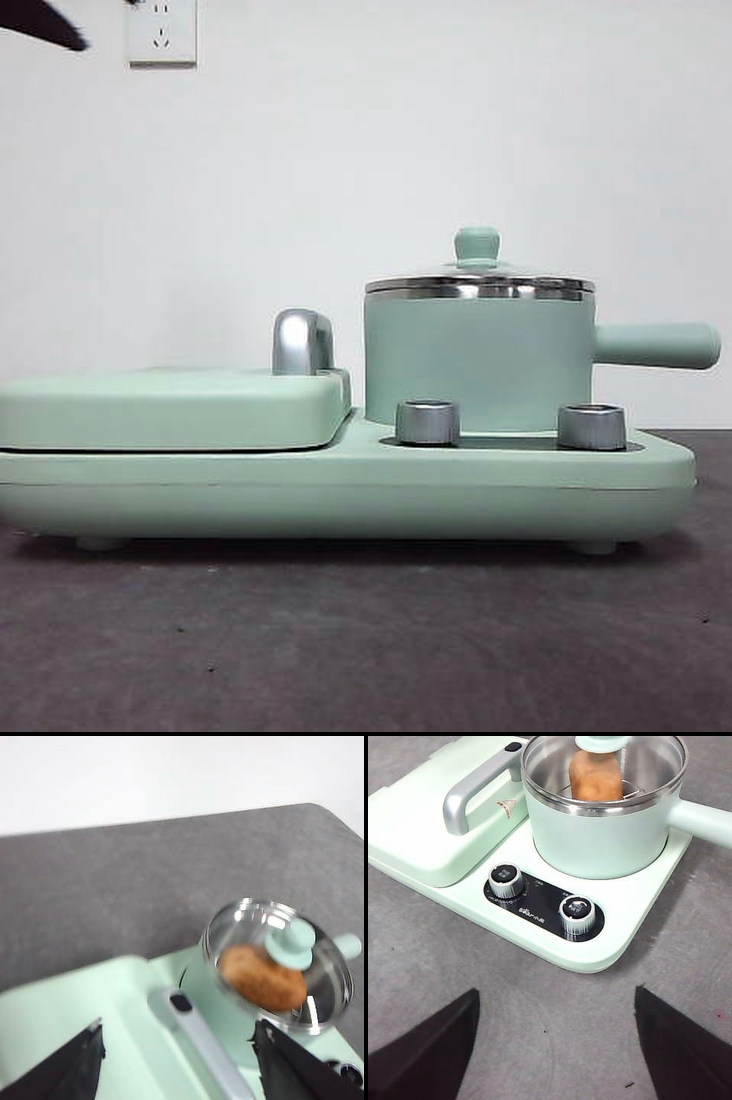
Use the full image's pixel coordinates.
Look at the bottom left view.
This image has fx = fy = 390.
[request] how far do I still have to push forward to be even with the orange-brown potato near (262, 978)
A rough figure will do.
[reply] 24 centimeters
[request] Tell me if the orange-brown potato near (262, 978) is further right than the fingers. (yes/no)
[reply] yes
